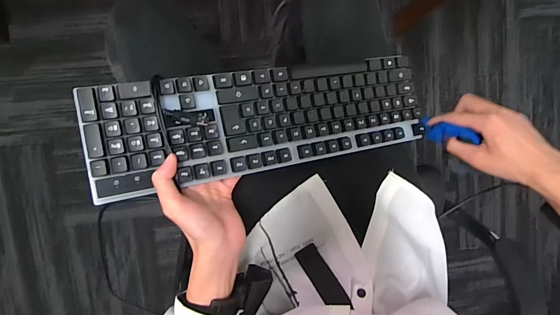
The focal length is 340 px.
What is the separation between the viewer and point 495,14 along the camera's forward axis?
44.12 inches

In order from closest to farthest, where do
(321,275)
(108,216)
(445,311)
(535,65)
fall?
(445,311)
(321,275)
(108,216)
(535,65)

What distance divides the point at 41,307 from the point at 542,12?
75.15 inches

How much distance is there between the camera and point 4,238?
100.7 centimetres

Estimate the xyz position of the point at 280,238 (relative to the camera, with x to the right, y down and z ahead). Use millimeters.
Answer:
(0, 121, 513)

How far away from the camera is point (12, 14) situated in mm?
926

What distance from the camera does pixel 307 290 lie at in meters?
0.46

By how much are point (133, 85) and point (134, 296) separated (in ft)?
2.99

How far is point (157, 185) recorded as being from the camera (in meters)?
0.35

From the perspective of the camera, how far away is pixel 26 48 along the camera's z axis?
942mm

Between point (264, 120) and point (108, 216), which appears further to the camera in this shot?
point (108, 216)

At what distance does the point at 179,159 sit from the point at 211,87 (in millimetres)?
93

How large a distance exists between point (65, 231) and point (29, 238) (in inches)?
4.70

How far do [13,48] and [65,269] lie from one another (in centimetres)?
65.3

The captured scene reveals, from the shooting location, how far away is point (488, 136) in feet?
1.38

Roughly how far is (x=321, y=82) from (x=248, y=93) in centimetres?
10.0

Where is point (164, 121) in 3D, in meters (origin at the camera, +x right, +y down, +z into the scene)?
(-0.127, -0.039, 0.374)

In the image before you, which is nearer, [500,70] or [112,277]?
[112,277]

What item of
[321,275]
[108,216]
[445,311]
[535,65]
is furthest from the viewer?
[535,65]

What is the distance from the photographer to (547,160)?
0.40m

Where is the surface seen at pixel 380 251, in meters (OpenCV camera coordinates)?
(0.140, 0.131, 0.475)

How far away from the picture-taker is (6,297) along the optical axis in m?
1.02

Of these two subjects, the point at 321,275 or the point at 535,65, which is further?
the point at 535,65
